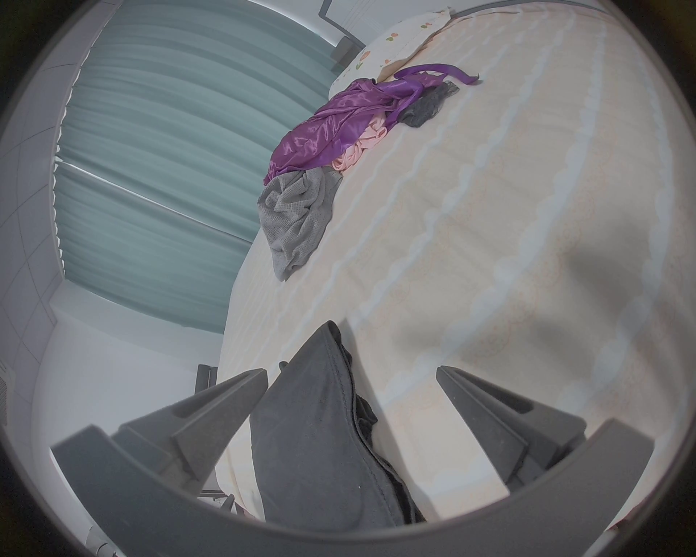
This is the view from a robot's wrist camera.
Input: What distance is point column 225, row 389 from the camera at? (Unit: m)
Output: 0.061 metres.
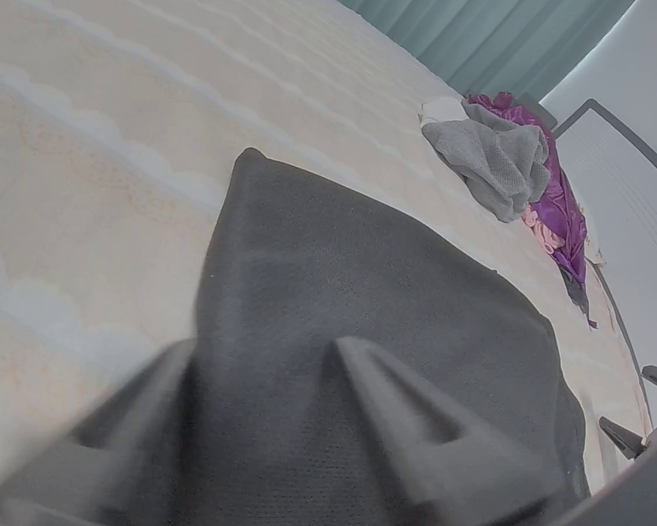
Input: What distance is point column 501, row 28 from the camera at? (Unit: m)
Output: 1.118 metres.
